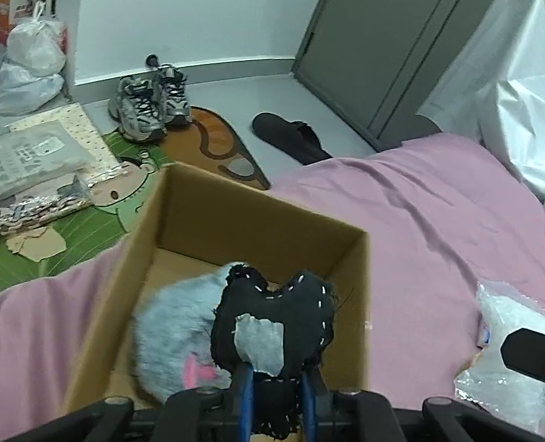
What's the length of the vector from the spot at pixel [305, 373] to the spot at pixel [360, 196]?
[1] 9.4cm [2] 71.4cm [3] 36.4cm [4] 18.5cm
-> 3
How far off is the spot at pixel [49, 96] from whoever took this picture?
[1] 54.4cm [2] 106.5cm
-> 2
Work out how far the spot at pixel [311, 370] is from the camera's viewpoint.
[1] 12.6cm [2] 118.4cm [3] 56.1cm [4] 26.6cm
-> 1
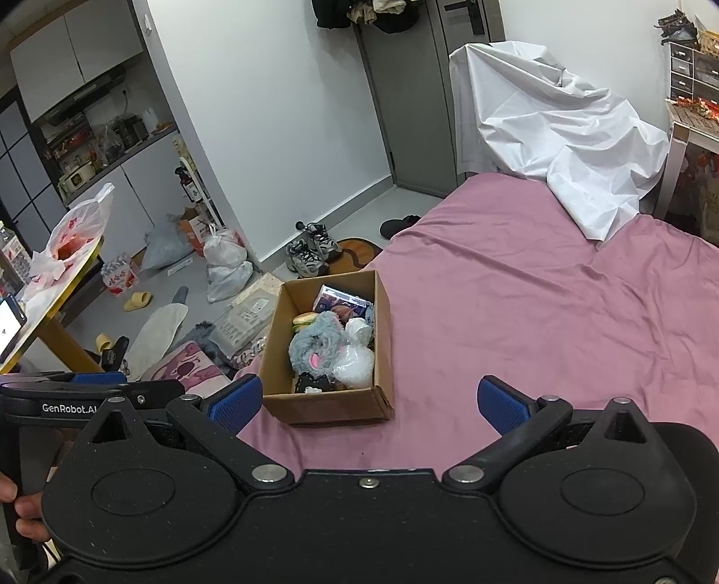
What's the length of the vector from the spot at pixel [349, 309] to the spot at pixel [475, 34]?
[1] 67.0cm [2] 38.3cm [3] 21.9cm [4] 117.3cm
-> 4
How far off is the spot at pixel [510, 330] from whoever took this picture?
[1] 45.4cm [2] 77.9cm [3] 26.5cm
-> 1
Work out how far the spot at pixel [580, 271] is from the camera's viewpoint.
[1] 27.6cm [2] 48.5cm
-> 2
